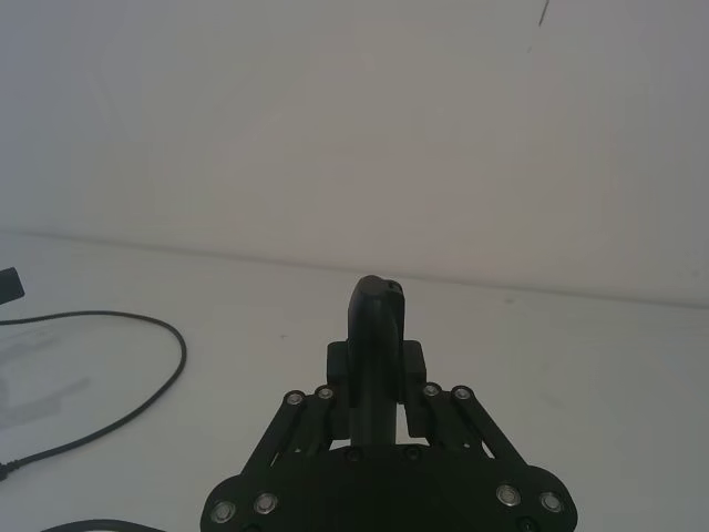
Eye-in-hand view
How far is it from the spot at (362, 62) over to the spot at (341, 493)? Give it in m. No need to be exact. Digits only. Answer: 0.44
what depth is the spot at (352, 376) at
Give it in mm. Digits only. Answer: 151
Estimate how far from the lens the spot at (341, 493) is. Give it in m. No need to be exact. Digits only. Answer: 0.10
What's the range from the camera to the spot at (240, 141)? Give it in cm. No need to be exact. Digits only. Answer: 52
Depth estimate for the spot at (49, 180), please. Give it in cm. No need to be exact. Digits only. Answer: 59
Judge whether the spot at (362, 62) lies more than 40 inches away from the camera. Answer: nope
